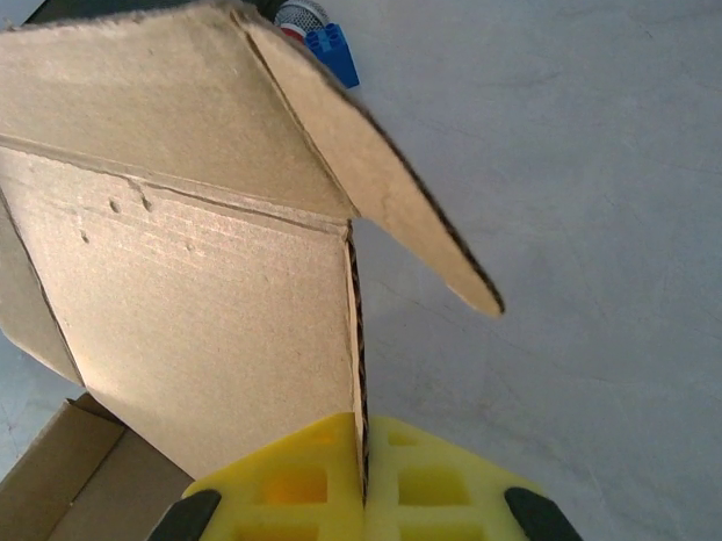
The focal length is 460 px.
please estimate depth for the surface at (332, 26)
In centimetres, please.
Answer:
36.1
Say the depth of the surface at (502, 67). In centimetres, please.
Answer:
34.5
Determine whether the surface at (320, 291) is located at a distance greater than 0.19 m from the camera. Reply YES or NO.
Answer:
NO
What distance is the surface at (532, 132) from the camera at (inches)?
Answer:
12.0
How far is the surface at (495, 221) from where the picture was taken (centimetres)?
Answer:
27.9
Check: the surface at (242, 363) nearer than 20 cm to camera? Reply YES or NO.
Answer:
YES
